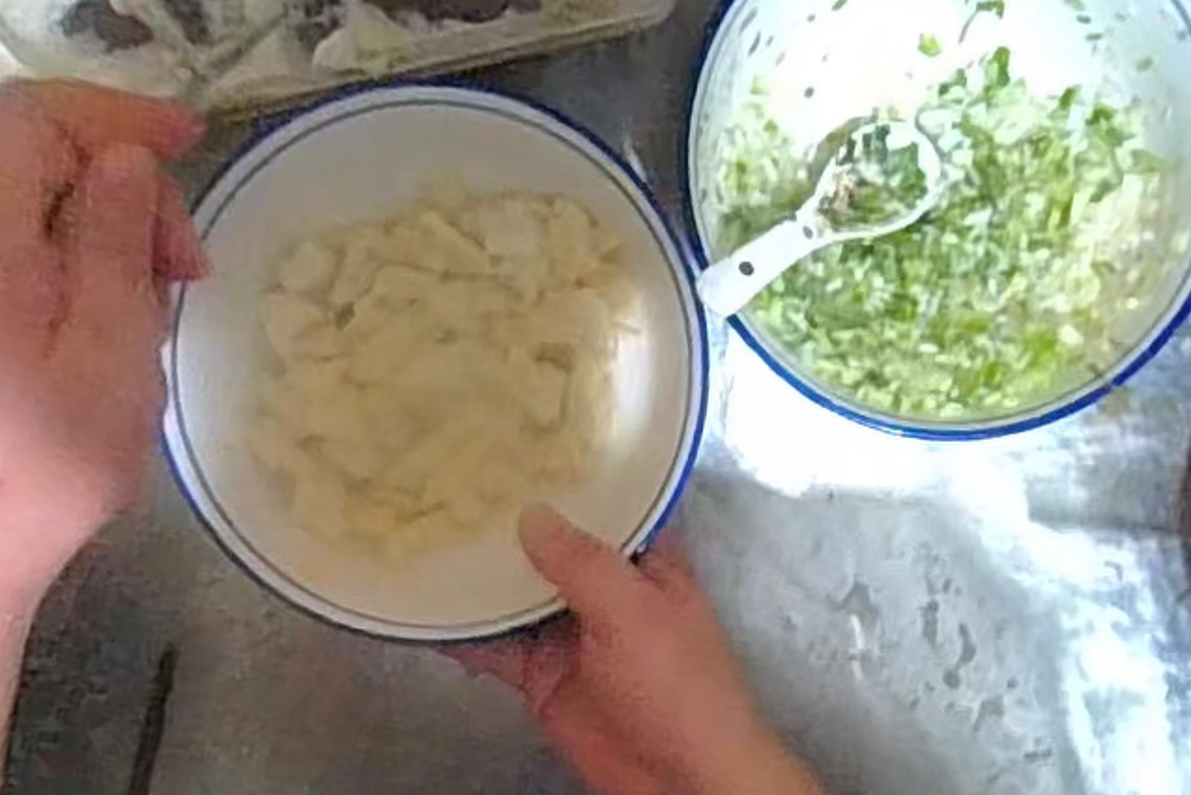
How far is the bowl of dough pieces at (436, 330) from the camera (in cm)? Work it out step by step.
Opposite edges: (436, 85), (436, 646)
Physical size ~ 22.0 cm
Size in the image = 646 - 85 = 561 px
Focal length ~ 1130 px
Depth = focal length * physical size / size in the image = 1130 * 22.0 / 561 = 44.3 cm
